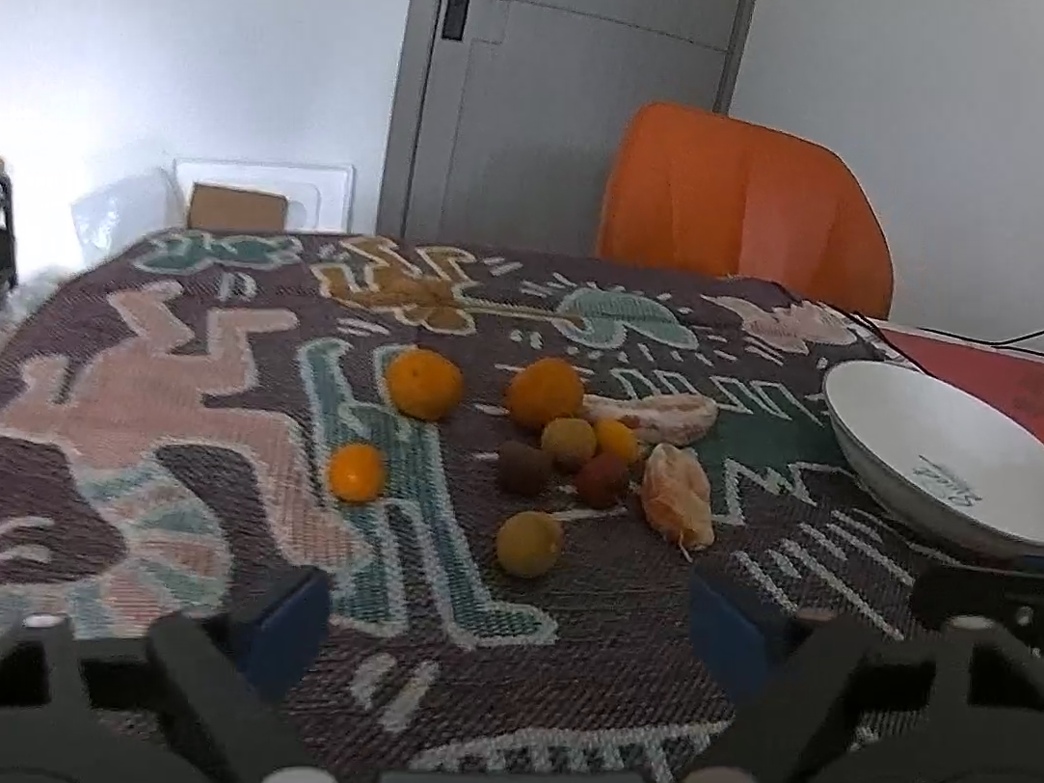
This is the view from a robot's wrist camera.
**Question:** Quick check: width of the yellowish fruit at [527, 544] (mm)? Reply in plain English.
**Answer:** That'd be about 25 mm.

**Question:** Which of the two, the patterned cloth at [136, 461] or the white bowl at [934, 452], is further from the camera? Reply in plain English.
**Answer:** It's the white bowl.

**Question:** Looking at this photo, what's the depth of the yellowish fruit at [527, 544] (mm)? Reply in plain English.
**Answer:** The camera is 271 mm from the yellowish fruit at [527, 544].

